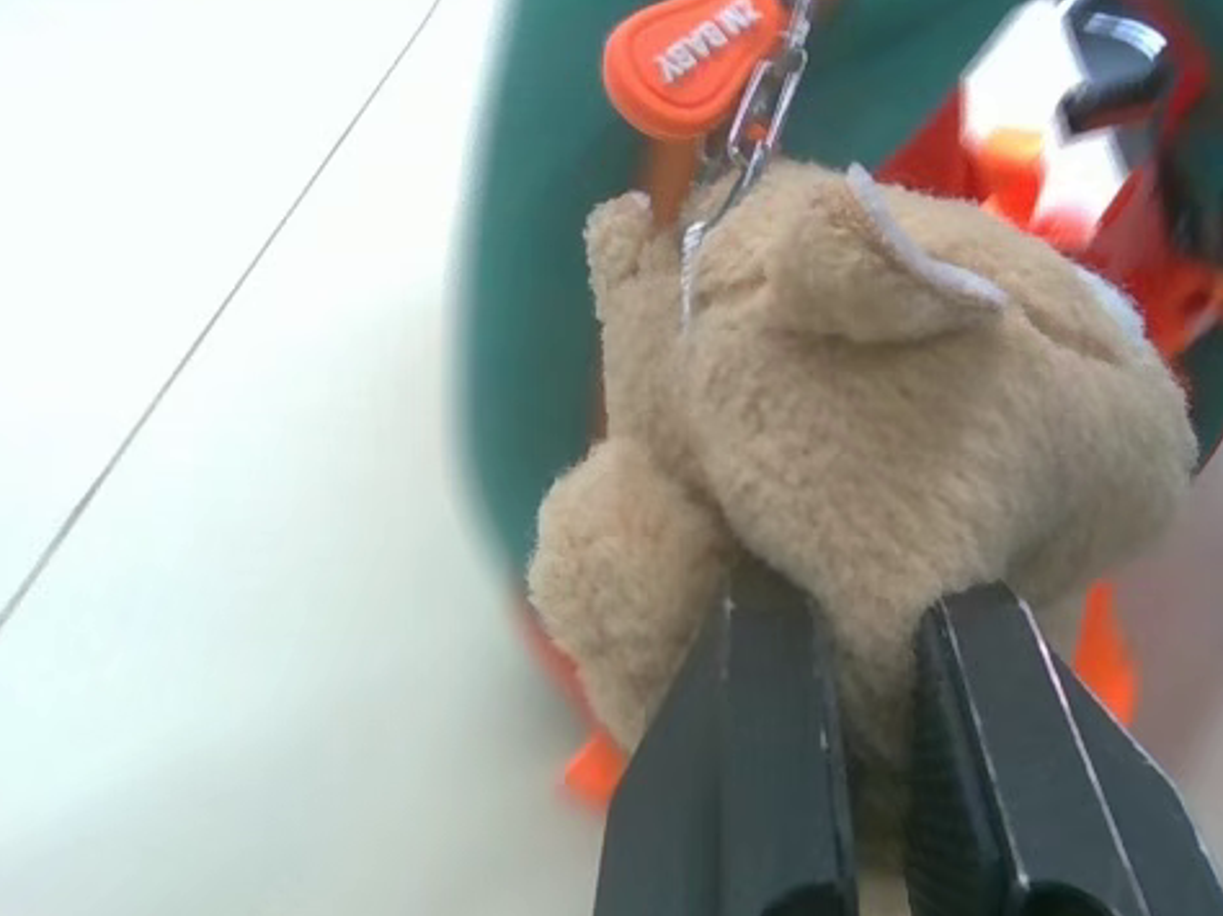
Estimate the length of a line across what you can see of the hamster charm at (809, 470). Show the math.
Actual span ≈ 5.7 cm
Edge pixels: (602, 436), (1162, 530)
Span in pixels = sqrt((1162 - 602)^2 + (530 - 436)^2) = 568 px
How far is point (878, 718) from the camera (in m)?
0.079
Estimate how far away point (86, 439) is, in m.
0.383
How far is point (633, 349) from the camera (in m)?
0.099
